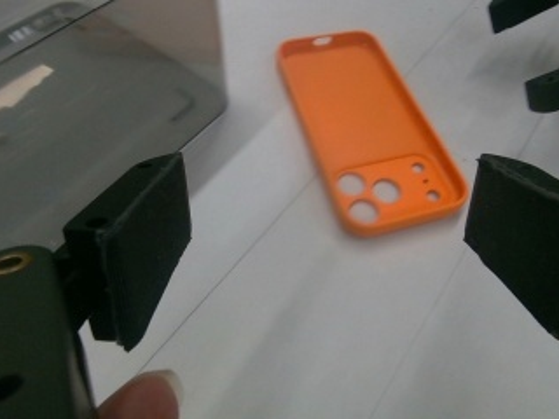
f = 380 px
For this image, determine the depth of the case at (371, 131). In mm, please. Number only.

235

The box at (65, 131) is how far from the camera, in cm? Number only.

23.0

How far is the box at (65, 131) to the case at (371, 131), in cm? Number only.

18.3

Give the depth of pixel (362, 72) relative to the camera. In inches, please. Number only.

10.3

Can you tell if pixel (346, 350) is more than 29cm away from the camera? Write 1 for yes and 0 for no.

0

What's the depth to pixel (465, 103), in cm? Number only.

25.4

